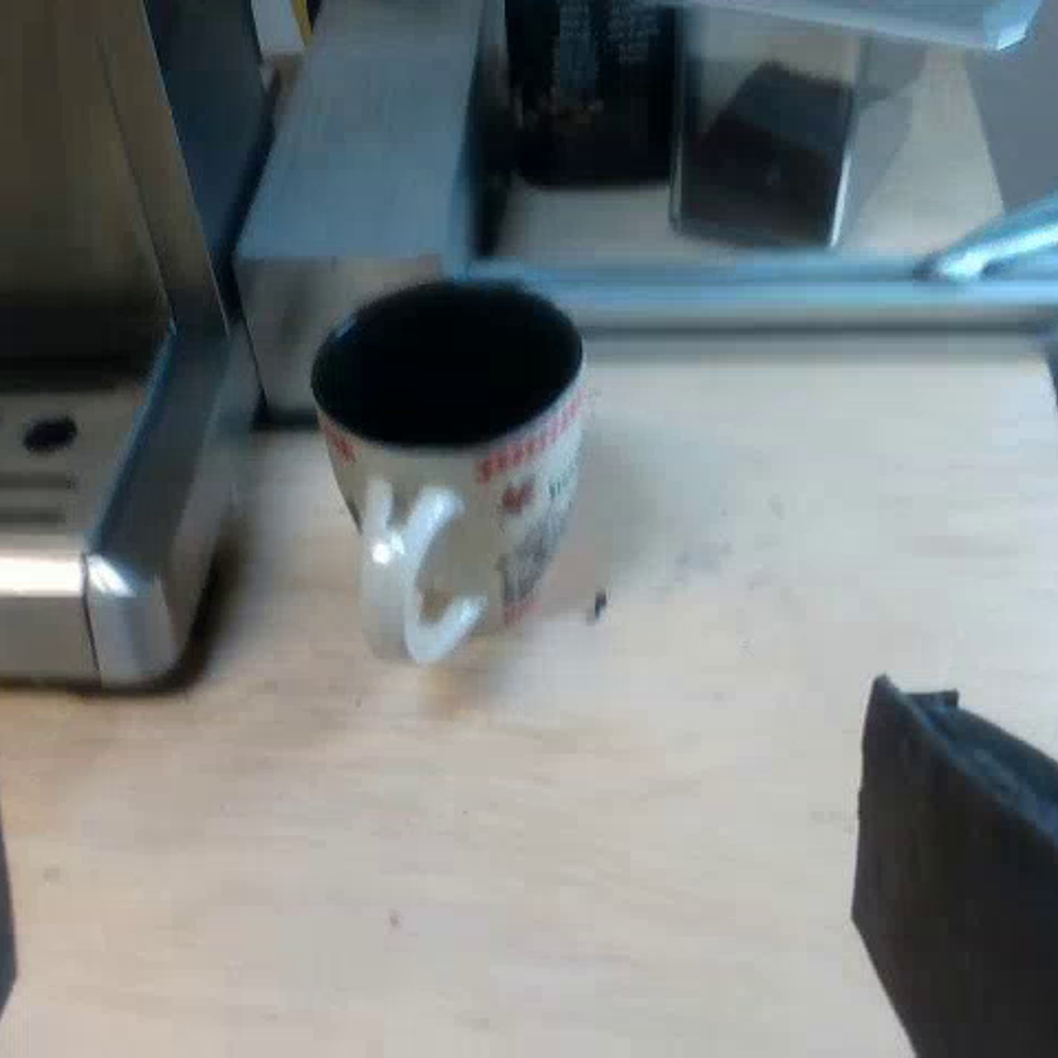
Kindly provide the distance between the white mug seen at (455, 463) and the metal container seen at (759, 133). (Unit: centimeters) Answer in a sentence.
The real-world distance between the white mug seen at (455, 463) and the metal container seen at (759, 133) is approximately 28.6 centimeters.
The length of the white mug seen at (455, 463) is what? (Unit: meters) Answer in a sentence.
The physical length of the white mug seen at (455, 463) comes to roughly 0.114 meters.
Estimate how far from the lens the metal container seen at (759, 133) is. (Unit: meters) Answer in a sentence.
The camera sees the metal container seen at (759, 133) at a depth of 0.574 meters.
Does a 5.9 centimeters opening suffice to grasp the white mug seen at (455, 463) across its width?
no
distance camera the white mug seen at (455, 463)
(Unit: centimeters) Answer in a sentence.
The z-distance from the camera to the white mug seen at (455, 463) is 37.5 centimeters.
